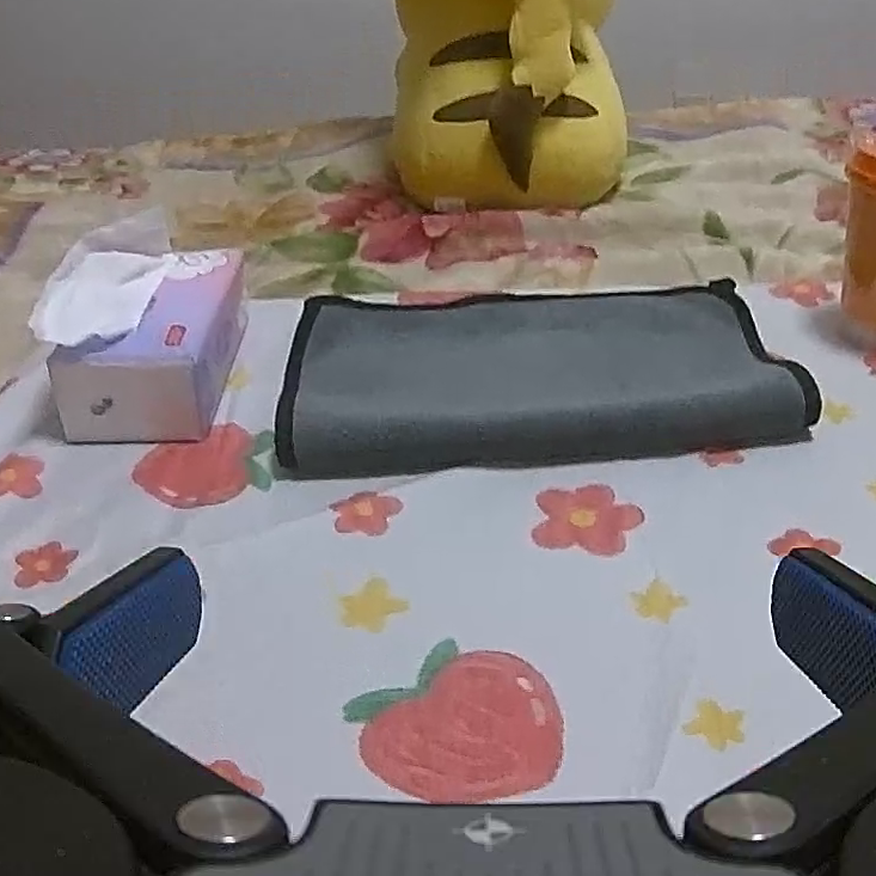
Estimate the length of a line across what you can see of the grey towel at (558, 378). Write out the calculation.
Physical span ≈ 30.2 cm
Edges: (281, 390), (805, 368)
Apparent span = √((805 − 281)² + (390 − 368)²) = 524 px
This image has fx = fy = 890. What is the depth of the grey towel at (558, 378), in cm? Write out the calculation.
Depth = focal length × physical span / apparent span = 890 × 30.2 / 524 = 51.3 cm
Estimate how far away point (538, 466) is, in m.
0.464
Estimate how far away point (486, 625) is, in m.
0.364
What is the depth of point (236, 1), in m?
1.650
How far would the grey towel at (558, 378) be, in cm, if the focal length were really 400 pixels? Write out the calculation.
Depth = focal length × physical span / apparent span = 400 × 30.2 / 524 = 23.1 cm
